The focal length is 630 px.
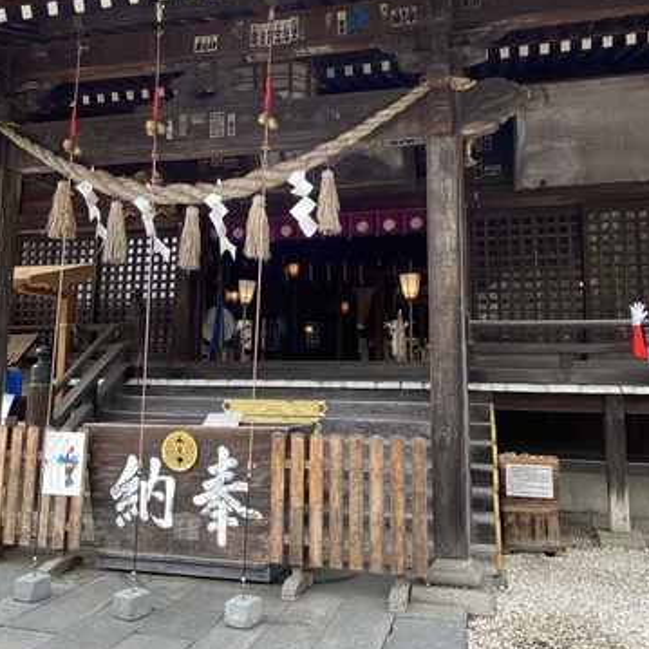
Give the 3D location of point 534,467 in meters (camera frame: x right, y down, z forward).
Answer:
(1.96, 1.33, 5.98)

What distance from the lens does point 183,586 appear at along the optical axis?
454 cm

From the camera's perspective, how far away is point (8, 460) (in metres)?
5.00

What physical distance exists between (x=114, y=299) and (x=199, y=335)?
1.51 m

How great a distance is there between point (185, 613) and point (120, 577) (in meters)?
0.99

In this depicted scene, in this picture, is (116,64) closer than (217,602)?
No

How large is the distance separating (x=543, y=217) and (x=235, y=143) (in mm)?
4708

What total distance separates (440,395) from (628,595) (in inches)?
81.4

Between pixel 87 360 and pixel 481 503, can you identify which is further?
pixel 87 360

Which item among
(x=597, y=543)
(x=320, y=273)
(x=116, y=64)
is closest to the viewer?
(x=116, y=64)

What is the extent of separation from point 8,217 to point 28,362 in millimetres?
3934

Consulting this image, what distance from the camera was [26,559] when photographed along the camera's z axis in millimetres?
5184

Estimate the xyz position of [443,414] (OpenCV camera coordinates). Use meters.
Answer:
(0.85, 0.64, 4.56)

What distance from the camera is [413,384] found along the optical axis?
712cm

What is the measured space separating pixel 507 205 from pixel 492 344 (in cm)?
213

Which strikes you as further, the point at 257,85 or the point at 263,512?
the point at 257,85

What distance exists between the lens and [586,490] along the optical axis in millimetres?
6926

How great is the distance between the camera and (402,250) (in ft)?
37.6

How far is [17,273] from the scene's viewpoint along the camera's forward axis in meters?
7.37

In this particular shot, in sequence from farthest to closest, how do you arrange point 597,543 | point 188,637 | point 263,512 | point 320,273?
point 320,273
point 597,543
point 263,512
point 188,637

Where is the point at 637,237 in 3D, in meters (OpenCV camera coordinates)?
(3.89, -1.09, 7.83)

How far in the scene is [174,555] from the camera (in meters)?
4.52

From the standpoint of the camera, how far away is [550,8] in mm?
4539
